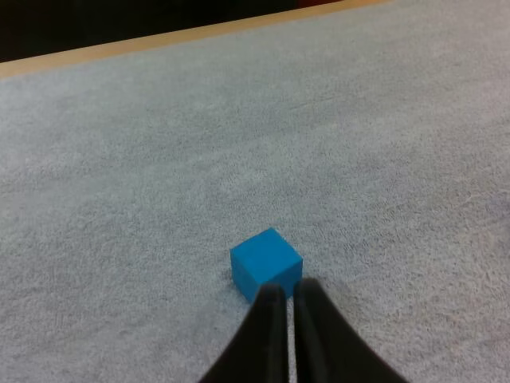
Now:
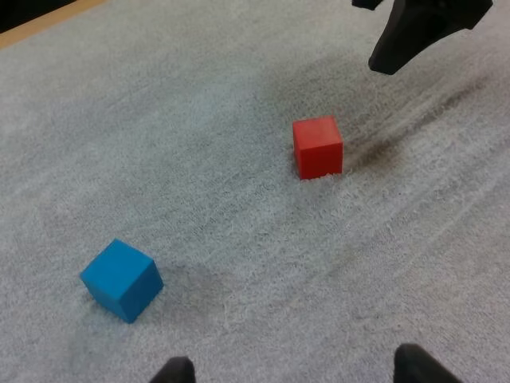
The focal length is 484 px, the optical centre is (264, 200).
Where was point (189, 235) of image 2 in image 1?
[337, 250]
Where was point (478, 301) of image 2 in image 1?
out of view
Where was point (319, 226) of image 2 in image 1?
[484, 286]
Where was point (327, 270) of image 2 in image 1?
[483, 338]
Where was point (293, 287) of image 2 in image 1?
[439, 341]
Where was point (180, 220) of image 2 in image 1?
[332, 232]
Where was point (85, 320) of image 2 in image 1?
[219, 295]
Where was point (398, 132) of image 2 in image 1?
out of view
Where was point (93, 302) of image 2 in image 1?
[230, 281]
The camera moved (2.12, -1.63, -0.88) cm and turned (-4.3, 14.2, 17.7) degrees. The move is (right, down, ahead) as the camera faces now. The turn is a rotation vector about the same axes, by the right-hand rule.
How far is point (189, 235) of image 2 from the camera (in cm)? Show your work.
Same point in image 1: (337, 250)
Lens distortion: small
With the camera's turn undone = (337, 250) rotated by (4.3, -14.2, -17.7) degrees = (224, 208)
Shift in x = 224 − 189 = 35 px
Pixels from centre = 224 − 264 = -40 px
Depth = (focal length × move right − pixels from centre × move ahead) ÷ shift = (484 × 2.12 − (-40) × (-0.88)) ÷ 35 = (1026.08 − 35.2) ÷ 35 = 990.88 ÷ 35 = 28.3 cm
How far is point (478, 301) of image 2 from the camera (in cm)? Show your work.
Same point in image 1: out of view, so can't triangulate
Depth ≈ 24.0 cm
